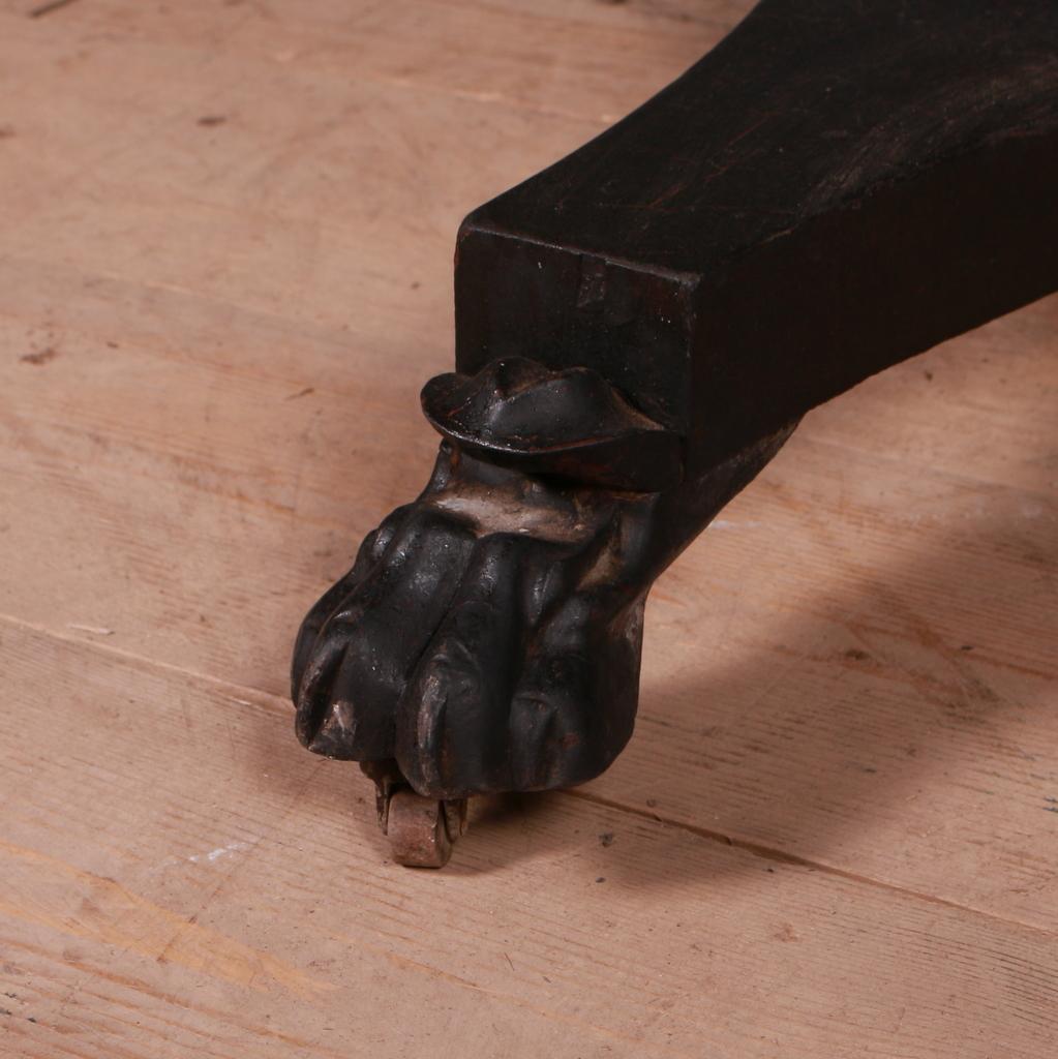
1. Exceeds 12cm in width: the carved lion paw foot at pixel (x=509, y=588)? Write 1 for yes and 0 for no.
0
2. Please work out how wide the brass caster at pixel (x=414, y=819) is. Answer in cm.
Something like 2.3cm.
